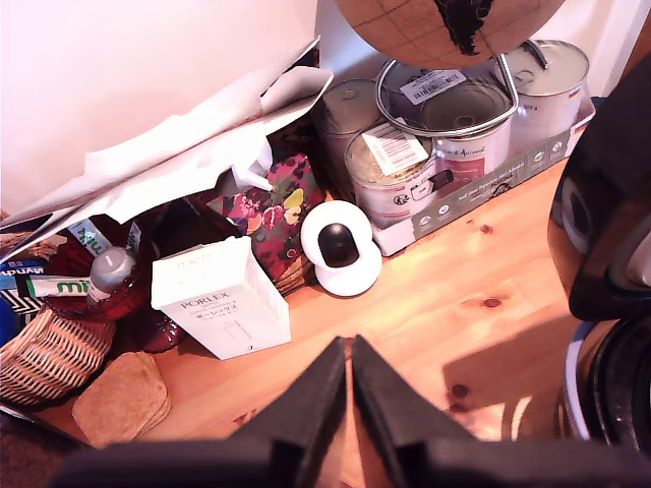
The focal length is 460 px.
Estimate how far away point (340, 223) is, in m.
0.50
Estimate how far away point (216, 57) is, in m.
0.53
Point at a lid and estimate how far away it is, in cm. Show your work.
Location: (473, 102)
Edge pixels: (425, 124), (500, 90)
Size in the image = sqrt((500 - 425)**2 + (124 - 90)**2) = 82 px
Actual size ~ 9.1 cm
Depth = focal length * actual size / size in the image = 460 * 9.1 / 82 = 51.0 cm
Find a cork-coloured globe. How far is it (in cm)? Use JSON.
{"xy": [437, 35], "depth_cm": 35.6}
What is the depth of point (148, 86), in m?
0.52
